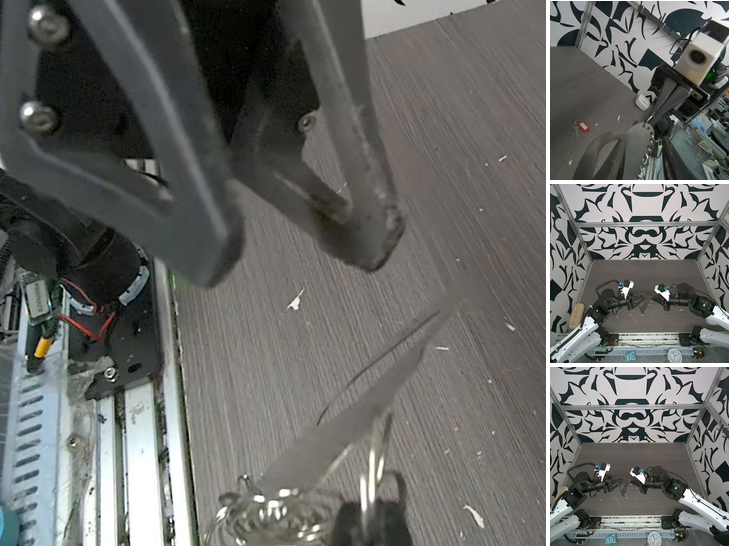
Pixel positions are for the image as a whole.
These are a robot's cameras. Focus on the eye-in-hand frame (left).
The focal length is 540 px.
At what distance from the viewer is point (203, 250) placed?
10.0 cm

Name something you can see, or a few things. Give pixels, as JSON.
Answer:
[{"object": "small ring", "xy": [377, 473]}]

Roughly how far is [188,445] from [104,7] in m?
0.364

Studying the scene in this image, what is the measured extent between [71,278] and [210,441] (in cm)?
15.5

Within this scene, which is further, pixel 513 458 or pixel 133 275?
pixel 133 275

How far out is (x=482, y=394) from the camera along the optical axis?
15.29 inches

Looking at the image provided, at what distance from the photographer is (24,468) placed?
442 millimetres

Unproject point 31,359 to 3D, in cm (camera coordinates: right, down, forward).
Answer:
(-18.6, 6.1, 48.1)

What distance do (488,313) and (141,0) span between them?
382 mm

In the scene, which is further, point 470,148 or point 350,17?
point 470,148

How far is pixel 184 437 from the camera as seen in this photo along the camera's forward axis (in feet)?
1.420

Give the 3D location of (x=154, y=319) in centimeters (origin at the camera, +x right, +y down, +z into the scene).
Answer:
(-9.3, 3.4, 48.1)

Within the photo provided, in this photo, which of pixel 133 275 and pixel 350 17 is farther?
pixel 133 275

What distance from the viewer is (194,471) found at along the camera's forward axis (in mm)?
415

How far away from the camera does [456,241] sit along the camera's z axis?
462 millimetres

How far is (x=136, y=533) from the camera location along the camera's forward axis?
0.401 metres

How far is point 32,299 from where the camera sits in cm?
47.0

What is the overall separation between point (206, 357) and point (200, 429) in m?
0.054
